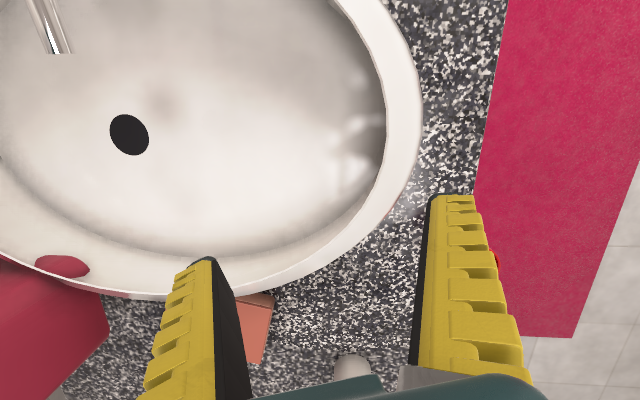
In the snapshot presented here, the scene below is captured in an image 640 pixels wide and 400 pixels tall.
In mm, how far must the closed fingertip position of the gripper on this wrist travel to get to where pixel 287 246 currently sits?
296

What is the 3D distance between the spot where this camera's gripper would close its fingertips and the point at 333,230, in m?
0.25

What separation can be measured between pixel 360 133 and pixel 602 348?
2.05 metres

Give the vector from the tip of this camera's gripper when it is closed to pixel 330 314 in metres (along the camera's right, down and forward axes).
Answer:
(0.017, 0.182, 0.347)

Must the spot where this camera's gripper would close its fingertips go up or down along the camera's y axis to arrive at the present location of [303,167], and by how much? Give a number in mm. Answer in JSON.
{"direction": "up", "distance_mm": 73}

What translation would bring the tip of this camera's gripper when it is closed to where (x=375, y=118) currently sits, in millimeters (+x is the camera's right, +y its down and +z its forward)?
(73, -136, 224)

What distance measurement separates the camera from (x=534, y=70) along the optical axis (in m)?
1.04

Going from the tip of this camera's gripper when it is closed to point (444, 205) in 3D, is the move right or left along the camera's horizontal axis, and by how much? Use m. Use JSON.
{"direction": "right", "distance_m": 0.050}

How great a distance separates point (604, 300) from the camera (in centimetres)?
136.4

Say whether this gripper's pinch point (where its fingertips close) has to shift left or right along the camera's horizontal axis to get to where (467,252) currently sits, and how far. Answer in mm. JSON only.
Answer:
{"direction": "right", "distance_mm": 43}

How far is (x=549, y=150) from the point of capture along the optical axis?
3.706 ft

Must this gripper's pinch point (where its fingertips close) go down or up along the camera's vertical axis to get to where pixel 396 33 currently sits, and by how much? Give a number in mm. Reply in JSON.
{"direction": "up", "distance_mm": 176}

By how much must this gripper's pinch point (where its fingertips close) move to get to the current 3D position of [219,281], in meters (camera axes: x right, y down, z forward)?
(-0.047, 0.011, -0.018)

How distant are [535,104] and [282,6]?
1188mm

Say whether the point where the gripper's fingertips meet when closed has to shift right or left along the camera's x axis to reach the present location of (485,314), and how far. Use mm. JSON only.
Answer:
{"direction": "right", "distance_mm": 36}

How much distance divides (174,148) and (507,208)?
53.42 inches

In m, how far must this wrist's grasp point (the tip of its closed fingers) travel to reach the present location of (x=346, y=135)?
0.27

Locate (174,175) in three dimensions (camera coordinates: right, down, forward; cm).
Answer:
(-22.2, -3.7, 41.0)

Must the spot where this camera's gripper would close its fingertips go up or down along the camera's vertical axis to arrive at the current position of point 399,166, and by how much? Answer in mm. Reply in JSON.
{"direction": "up", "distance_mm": 60}

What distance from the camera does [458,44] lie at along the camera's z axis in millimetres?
337
